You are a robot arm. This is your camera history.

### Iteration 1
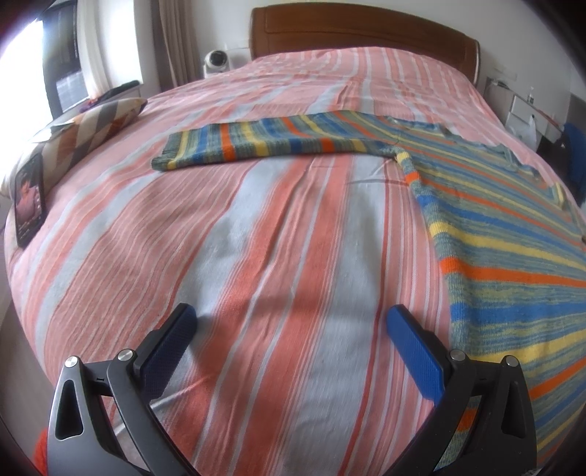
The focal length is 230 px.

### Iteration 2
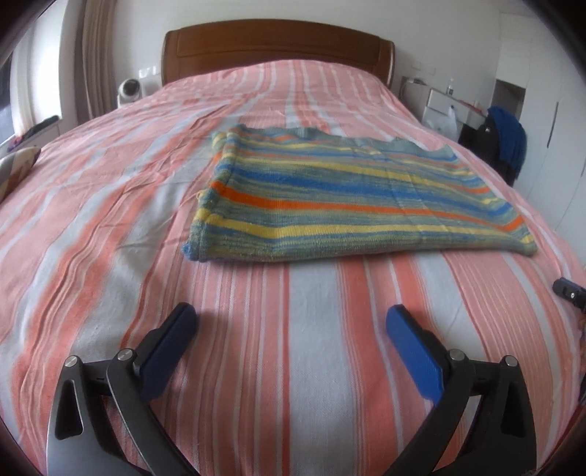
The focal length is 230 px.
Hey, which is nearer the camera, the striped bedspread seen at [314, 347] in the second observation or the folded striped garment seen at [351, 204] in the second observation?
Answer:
the striped bedspread
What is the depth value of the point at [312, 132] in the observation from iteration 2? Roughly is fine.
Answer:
12 inches
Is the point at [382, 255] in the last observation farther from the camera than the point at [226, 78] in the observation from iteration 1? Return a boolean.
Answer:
false
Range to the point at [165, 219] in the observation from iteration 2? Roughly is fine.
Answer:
5 inches
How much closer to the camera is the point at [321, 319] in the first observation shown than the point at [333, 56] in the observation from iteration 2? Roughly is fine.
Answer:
45 inches
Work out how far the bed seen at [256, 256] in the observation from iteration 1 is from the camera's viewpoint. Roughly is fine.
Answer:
5 inches
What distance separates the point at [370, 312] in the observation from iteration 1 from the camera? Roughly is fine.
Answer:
4 inches
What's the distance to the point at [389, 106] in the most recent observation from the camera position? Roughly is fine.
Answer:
42 inches
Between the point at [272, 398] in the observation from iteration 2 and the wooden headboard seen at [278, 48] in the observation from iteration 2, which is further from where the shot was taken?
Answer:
the wooden headboard seen at [278, 48] in the observation from iteration 2
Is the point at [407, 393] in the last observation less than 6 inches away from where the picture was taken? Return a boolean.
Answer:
true
